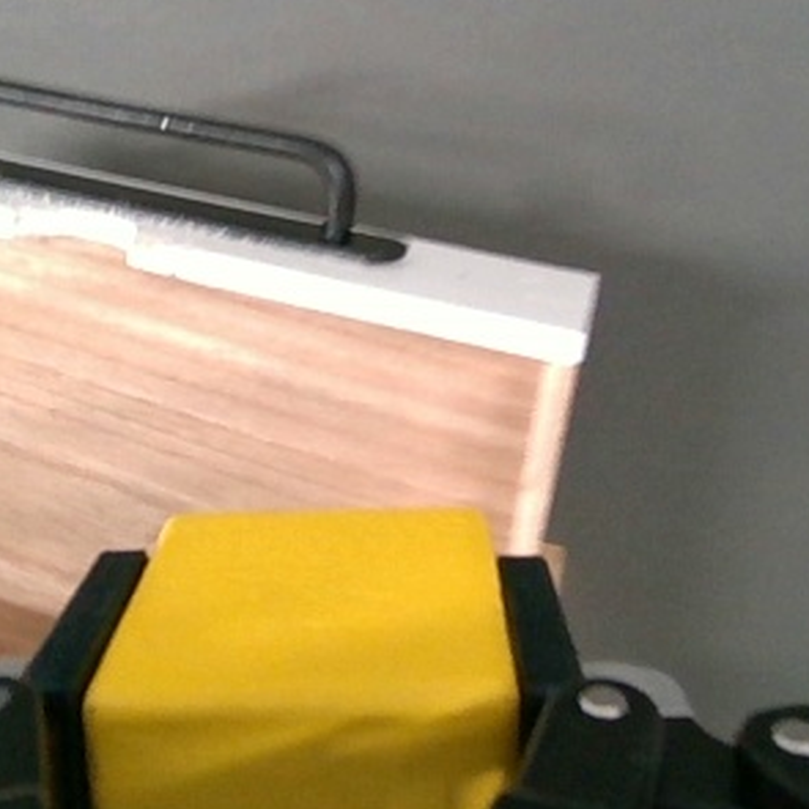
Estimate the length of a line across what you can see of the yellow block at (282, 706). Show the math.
Physical span ≈ 4.8 cm
Edge pixels: (86, 706), (516, 706)
Span in pixels = 516 − 86 = 430 px
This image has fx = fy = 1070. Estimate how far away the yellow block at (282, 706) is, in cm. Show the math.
Depth = focal length × physical span / span in pixels = 1070 × 4.8 / 430 = 11.9 cm
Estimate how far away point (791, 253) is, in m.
0.452
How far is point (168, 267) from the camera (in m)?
0.324
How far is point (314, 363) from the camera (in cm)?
38.8
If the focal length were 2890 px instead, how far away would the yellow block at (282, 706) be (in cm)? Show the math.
Depth = focal length × physical span / span in pixels = 2890 × 4.8 / 430 = 32.3 cm
